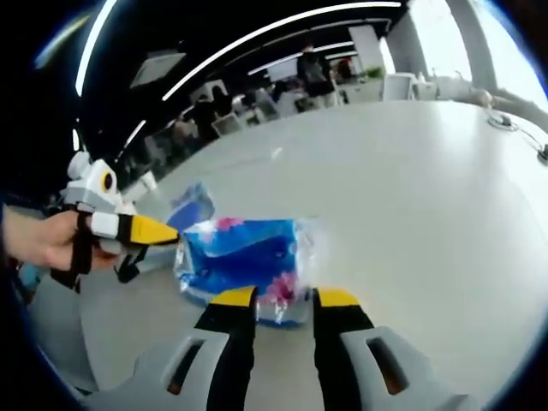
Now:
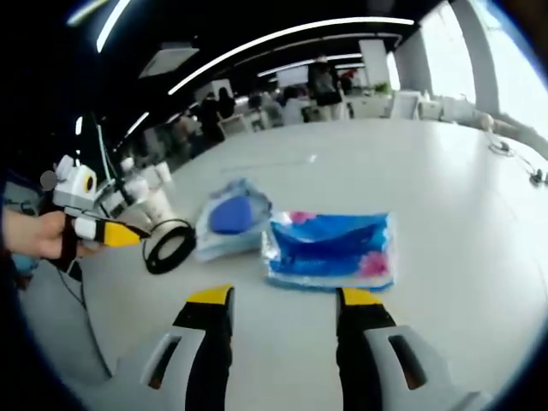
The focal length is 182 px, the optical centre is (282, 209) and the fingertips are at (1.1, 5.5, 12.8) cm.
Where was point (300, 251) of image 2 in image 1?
[214, 263]
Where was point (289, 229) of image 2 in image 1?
[206, 240]
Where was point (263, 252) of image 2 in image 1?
[175, 266]
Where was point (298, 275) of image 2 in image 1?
[209, 290]
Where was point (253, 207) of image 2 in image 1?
[199, 214]
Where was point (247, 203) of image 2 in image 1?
[197, 210]
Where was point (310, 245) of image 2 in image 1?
[221, 258]
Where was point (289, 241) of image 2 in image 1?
[199, 255]
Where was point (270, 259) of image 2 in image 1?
[182, 272]
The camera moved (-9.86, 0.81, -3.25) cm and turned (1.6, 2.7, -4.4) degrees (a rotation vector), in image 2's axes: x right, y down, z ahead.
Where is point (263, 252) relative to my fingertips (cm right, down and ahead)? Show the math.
In image 1: (175, 266)
Lens distortion: too large to triangulate
Depth ≈ 18.3 cm
Right of the camera = (x − centre x) × depth / focal length = (263 − 282) × 18.3 / 182 = -1.9 cm
Down from the camera = (y − centre y) × depth / focal length = (252 − 209) × 18.3 / 182 = 4.3 cm
From the fingertips = (right, down, depth) − fingertips = (-1.9, 4.3, 18.3) − (1.1, 5.5, 12.8) = (-3.0, -1.2, 5.5) cm
Would closing now pinch that exact spot? no
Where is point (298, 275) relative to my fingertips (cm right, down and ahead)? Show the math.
In image 1: (209, 290)
Lens distortion: too large to triangulate
Depth ≈ 17.4 cm
Right of the camera ≈ 1.6 cm
Down from the camera ≈ 6.6 cm
From the fingertips = (right, down, depth) − fingertips = (1.6, 6.6, 17.4) − (1.1, 5.5, 12.8) = (0.5, 1.1, 4.6) cm
Would closing now pinch that exact spot? no
